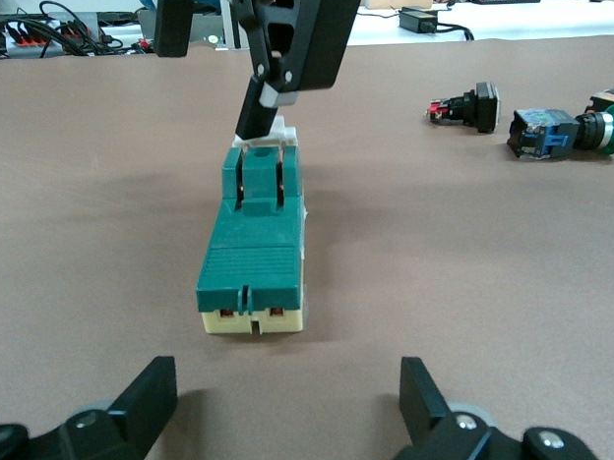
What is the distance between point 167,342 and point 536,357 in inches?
6.32

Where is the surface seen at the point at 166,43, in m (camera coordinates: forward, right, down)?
(0.248, -0.091, -0.121)

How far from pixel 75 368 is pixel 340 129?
29.3cm

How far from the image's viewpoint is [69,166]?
0.323 meters

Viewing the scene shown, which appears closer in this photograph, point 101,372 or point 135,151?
point 101,372

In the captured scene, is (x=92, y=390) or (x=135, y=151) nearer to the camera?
(x=92, y=390)

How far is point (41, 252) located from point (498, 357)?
0.253 metres

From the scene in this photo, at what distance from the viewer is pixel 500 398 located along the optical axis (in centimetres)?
14.4

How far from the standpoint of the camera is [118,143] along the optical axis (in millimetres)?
359

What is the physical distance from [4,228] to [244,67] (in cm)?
42.6

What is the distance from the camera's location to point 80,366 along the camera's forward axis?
0.163 meters

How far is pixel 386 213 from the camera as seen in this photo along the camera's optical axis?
0.820ft

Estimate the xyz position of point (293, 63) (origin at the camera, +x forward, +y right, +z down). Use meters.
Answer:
(0.195, -0.007, -0.085)

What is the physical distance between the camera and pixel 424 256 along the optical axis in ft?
0.702

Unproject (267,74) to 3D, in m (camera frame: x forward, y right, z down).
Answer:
(0.204, -0.021, -0.083)

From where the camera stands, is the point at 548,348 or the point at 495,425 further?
the point at 548,348

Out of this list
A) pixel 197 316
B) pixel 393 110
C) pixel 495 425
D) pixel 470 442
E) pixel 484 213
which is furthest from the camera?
pixel 393 110

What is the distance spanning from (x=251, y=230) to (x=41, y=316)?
112 mm

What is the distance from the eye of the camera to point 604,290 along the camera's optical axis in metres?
0.188

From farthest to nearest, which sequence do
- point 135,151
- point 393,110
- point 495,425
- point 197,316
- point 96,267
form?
point 393,110 → point 135,151 → point 96,267 → point 197,316 → point 495,425

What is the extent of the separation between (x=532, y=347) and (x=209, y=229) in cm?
18.6

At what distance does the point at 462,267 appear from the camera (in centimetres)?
20.5

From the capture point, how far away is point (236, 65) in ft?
1.953
